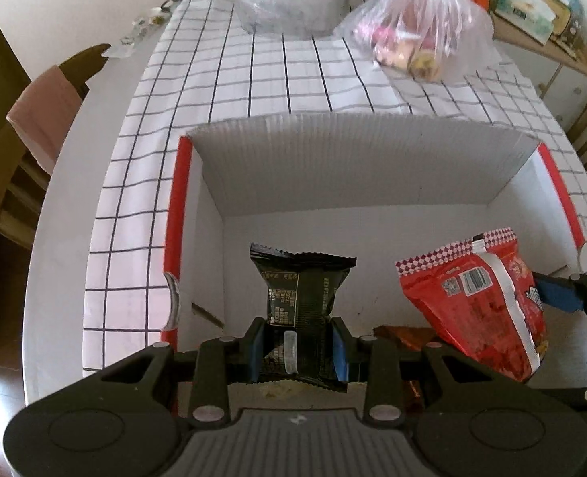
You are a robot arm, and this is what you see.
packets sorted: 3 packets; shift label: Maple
- How far does the camera sit from the point at [156, 390]?
- Roughly 2.6 inches.
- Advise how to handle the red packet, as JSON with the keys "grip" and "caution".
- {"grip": "pinch it gently across the middle or by a sealed edge", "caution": "avoid squeezing hard, as the wrapper could burst or the contents could be crushed"}
- Could you estimate how far the point at [343, 91] is from the camera?
- Roughly 13.0 inches.
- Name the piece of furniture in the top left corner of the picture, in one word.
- Chair
- farther from camera: the black snack packet at pixel [301, 291] or the checked tablecloth at pixel [260, 78]?
- The checked tablecloth.
- Checking: how far is the point at [504, 320] from my camera right now?
- Roughly 5.1 inches.
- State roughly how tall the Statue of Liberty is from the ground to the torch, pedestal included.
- It is about 93 metres tall from the ground to the torch.
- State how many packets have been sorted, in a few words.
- 3 packets
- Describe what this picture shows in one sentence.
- A black gripper holds a dark, shiny packet over an open box with a red packet in it, on a table with a white cloth patterned with dark grid lines.
